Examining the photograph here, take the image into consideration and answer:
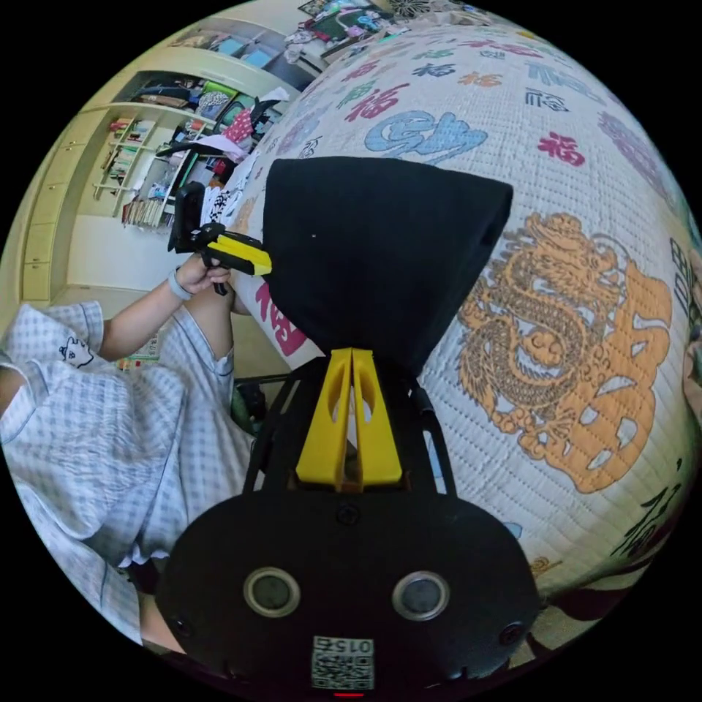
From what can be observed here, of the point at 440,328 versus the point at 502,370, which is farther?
the point at 440,328

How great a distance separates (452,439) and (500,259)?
0.131 m

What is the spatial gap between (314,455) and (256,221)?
0.479 m

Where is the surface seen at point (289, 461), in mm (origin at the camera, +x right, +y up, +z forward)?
(-21, -35, 62)

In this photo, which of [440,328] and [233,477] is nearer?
[440,328]

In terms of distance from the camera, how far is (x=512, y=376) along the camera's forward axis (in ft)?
0.355

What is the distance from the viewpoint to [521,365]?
0.345 feet

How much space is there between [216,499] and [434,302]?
329 millimetres

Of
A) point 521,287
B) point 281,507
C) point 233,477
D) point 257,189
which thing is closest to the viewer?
point 281,507

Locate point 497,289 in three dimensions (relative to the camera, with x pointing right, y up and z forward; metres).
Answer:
(0.098, 0.045, 0.114)

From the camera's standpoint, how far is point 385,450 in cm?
6.6

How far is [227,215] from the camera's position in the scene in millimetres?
493

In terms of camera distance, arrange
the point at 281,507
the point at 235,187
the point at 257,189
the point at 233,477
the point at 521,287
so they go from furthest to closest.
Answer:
the point at 235,187 → the point at 257,189 → the point at 233,477 → the point at 521,287 → the point at 281,507

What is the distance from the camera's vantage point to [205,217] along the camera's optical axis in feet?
1.480

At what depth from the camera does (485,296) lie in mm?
120

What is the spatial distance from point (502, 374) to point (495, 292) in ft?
0.179

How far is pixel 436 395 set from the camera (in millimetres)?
139

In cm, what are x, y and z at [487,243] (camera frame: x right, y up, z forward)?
(9.6, 8.0, 11.4)

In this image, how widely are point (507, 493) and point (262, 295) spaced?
0.390 meters

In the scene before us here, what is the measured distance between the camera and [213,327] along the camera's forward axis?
0.429m

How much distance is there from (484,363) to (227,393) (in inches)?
17.92

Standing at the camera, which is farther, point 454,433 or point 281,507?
point 454,433

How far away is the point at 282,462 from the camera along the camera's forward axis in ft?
0.203
